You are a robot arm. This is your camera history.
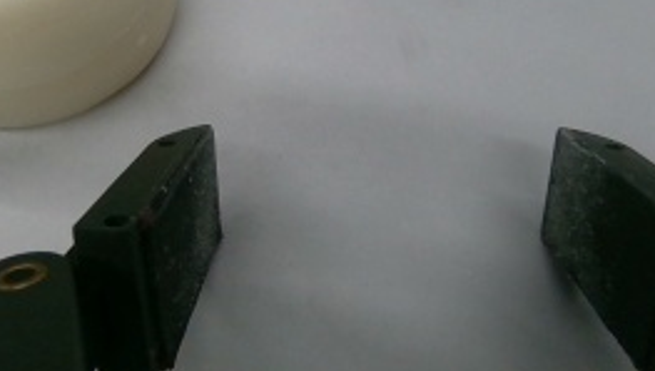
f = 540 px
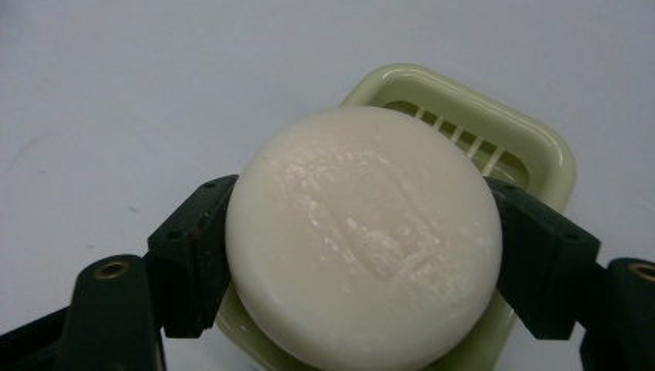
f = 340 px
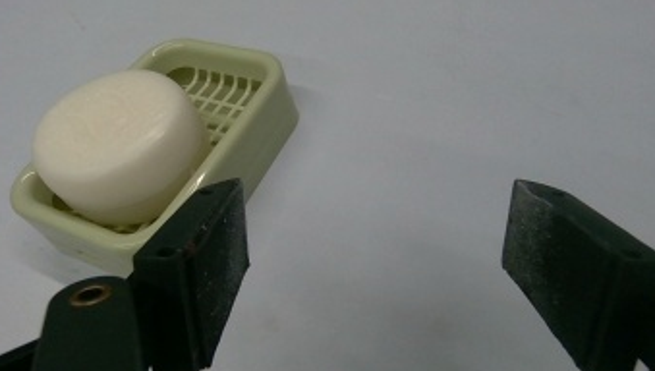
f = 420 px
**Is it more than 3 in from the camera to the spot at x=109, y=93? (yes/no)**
yes

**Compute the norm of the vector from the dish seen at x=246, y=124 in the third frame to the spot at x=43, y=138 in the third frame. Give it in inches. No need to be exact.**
3

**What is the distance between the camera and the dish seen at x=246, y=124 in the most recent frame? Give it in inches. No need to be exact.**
7

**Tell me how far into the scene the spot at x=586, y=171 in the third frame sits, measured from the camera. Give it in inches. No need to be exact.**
7

